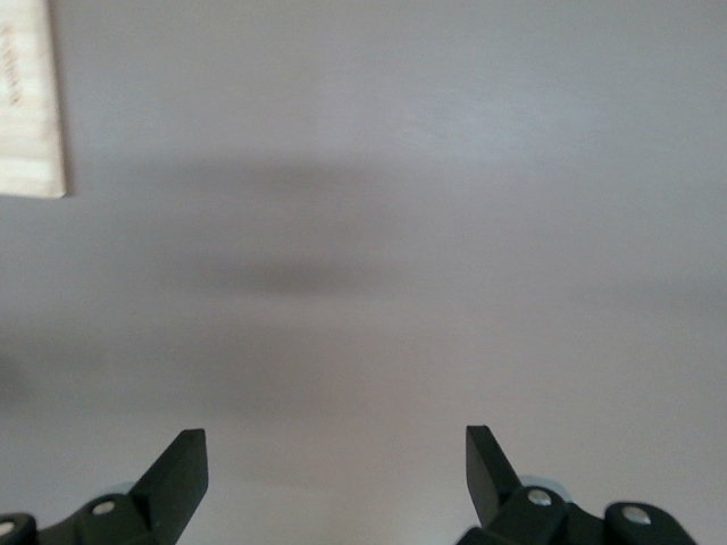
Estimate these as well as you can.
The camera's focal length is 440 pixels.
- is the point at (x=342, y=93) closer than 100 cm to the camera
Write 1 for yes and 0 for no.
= 1
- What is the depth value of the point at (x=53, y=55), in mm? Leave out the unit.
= 413
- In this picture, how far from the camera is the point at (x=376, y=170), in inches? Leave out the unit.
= 16.8
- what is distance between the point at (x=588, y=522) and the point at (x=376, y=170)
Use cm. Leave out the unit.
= 36.5
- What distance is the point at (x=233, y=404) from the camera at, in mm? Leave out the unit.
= 506
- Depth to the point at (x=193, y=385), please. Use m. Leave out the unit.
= 0.502
